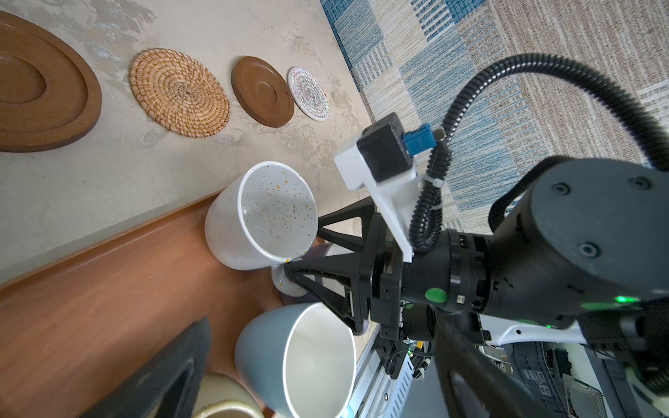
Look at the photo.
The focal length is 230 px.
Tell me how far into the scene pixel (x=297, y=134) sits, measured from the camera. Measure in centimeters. Roughly 41.1 cm.
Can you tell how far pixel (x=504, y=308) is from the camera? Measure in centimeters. Roughly 16.0 cm.
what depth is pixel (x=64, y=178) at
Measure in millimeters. Roughly 192 mm.
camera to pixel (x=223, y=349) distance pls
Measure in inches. Roughly 9.3 in.
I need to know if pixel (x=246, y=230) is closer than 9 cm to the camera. No.
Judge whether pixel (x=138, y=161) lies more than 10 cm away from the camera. Yes.
